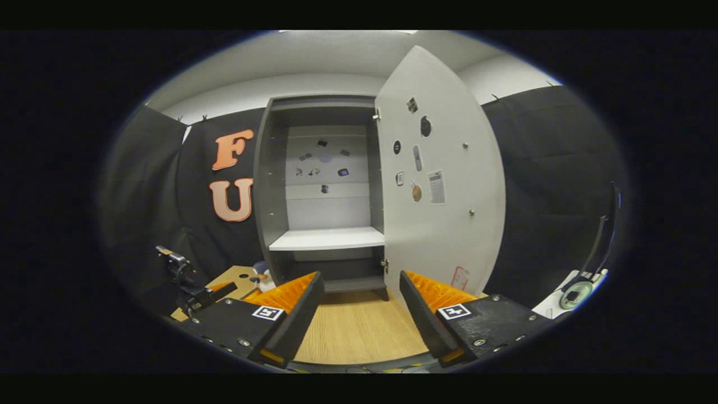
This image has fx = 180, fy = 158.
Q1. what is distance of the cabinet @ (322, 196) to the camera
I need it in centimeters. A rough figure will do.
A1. Seen from the camera, the cabinet @ (322, 196) lies at a depth of 88 centimeters.

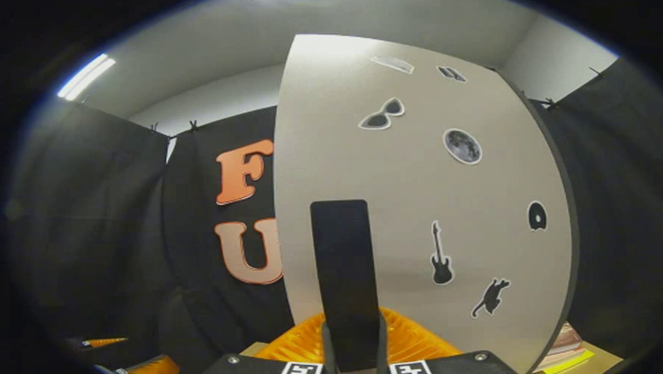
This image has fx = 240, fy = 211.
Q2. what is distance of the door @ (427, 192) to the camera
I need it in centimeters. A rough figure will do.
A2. Seen from the camera, the door @ (427, 192) lies at a depth of 19 centimeters.

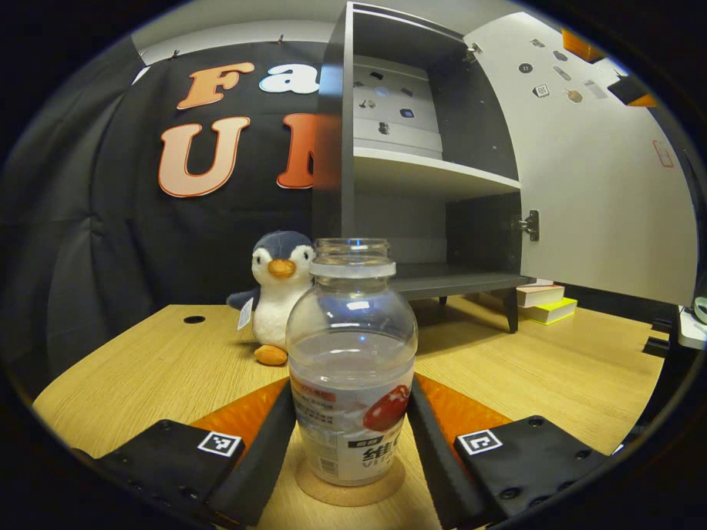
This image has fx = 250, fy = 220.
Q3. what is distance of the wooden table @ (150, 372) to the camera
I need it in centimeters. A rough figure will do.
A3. Seen from the camera, the wooden table @ (150, 372) lies at a depth of 25 centimeters.

